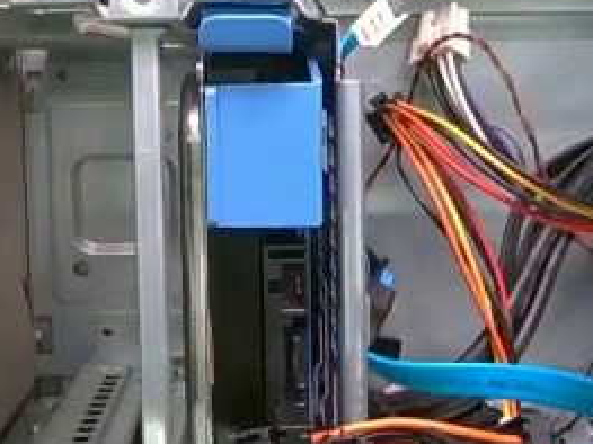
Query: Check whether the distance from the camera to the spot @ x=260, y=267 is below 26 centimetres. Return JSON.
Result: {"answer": true}
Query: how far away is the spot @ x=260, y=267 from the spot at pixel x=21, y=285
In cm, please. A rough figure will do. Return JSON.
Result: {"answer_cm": 16}
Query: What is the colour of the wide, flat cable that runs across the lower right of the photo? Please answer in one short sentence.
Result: The wide, flat cable is blue.
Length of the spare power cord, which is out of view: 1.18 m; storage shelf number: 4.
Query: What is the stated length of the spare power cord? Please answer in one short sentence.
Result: The stated length of the spare power cord is 1.18 m.
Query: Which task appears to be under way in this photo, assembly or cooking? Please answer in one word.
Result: Assembly
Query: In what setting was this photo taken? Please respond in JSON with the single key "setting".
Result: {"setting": "inside a metal computer case"}
